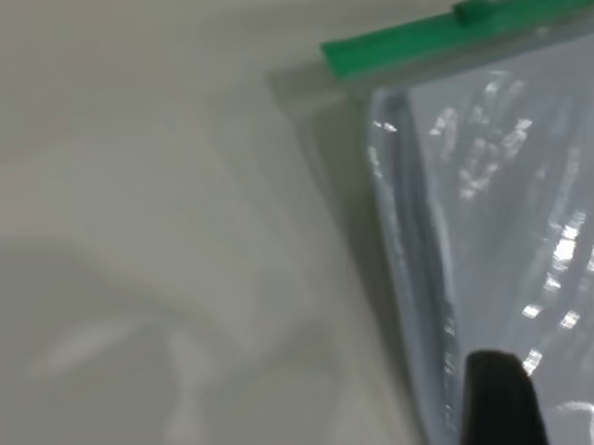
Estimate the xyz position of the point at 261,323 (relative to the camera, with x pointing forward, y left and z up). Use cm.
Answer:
(23.3, 0.9, -2.7)

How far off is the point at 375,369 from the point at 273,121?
0.074 meters

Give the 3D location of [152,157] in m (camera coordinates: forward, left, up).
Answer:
(0.227, 0.036, 0.016)

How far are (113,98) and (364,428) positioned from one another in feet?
0.359

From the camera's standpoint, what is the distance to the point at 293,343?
0.236 meters

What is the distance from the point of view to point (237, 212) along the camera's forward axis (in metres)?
0.234

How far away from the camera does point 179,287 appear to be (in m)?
0.227

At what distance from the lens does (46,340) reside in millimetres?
213

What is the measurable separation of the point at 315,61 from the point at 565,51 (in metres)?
0.084

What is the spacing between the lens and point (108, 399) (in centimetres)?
21.7

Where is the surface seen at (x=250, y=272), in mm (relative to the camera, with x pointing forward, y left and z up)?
(234, 12, -13)

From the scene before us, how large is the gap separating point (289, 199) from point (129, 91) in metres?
0.050

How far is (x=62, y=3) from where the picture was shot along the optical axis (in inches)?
8.79

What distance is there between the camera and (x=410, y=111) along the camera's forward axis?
24.9 cm

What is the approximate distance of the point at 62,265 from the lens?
0.216 meters

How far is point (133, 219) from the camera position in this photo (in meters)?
0.223

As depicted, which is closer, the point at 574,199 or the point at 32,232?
the point at 32,232

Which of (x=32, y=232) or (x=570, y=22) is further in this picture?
(x=570, y=22)

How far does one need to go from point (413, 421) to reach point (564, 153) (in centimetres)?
9.6

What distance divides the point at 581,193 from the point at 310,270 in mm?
94
